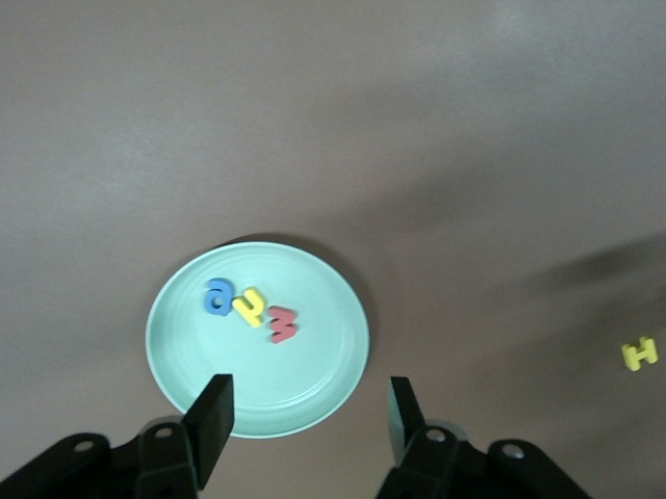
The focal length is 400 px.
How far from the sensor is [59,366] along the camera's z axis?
381mm

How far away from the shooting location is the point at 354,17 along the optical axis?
321 millimetres

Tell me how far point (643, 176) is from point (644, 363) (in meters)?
0.211

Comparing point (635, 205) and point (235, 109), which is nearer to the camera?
point (235, 109)

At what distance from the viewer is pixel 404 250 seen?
38.0 cm

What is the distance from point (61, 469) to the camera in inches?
3.74

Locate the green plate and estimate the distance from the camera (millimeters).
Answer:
[312, 396], 400 millimeters

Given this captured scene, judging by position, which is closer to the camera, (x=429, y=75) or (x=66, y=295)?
(x=429, y=75)

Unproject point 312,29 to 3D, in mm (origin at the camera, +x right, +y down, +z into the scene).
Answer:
(-19, -180, 321)

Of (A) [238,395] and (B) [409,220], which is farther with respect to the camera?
(A) [238,395]

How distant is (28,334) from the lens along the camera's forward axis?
369mm

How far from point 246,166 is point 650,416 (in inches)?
20.83

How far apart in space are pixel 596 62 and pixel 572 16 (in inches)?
1.79

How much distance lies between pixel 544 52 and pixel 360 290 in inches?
10.36

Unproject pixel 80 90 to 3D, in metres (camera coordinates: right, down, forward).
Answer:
(-0.203, -0.130, 0.318)

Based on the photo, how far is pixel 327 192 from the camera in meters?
0.359

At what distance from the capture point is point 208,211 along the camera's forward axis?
0.354m

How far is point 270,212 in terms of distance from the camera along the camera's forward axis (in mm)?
359
